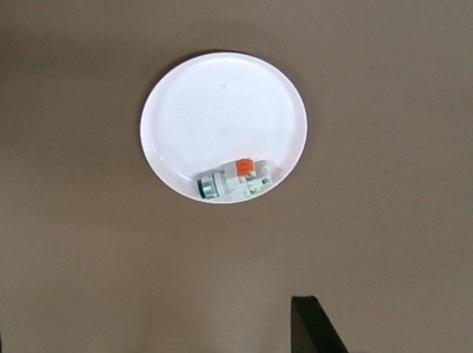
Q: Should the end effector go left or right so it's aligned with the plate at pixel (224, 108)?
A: Going by the photo, right.
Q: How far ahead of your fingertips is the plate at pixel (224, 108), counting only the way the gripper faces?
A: 0.399 metres in the pointing direction.
